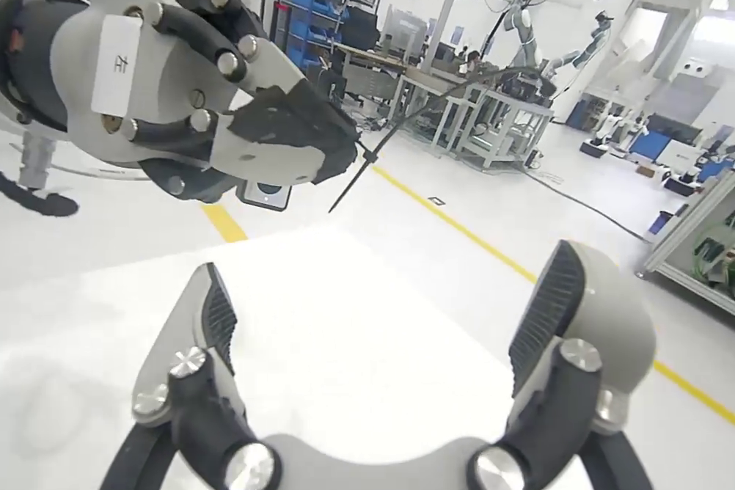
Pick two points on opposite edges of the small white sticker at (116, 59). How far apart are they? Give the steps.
Real size ≈ 3.9 cm
Endpoints: (108, 114), (123, 16)
Size in the image = √((123 − 108)² + (114 − 16)²) = 99 px
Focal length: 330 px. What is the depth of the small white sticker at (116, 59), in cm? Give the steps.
Depth = focal length × real size ÷ size in the image = 330 × 3.9 ÷ 99 = 13.0 cm
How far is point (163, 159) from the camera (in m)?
0.139
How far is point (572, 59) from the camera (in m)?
3.755
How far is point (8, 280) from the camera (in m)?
1.067
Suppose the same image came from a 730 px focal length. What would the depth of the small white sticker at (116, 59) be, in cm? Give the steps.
Depth = focal length × real size ÷ size in the image = 730 × 3.9 ÷ 99 = 28.8 cm
